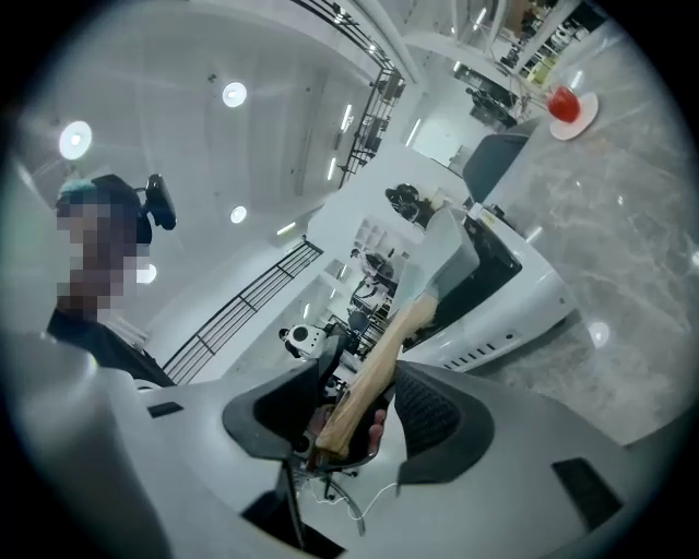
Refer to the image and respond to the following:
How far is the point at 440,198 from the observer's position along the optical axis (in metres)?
2.88

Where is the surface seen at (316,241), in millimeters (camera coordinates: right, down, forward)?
(-1252, -1262, 5440)

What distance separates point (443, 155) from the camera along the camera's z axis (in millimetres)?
4187

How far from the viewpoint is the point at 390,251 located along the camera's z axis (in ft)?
14.54

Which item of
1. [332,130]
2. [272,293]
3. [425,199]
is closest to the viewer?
[425,199]

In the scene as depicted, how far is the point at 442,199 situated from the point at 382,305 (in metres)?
2.71

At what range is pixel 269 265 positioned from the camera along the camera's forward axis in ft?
15.81

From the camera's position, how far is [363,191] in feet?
12.25

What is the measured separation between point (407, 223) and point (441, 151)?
318.5 cm

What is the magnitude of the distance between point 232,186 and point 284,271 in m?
3.20

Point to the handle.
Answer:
(383, 349)

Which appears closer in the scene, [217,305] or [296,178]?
[217,305]

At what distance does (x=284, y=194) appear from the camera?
6292mm

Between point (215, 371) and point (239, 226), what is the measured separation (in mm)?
4696

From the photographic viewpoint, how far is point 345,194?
3.98m

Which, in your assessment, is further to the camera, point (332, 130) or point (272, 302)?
point (332, 130)

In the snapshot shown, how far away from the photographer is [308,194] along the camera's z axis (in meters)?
7.55

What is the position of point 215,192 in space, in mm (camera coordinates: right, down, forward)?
(-3971, -2499, 3621)
